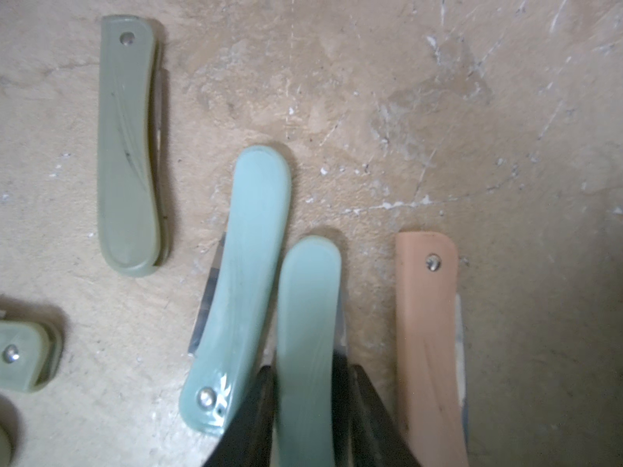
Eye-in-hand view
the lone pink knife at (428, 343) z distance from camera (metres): 0.093
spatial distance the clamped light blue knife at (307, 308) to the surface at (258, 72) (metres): 0.094
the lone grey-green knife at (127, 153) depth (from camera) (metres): 0.098
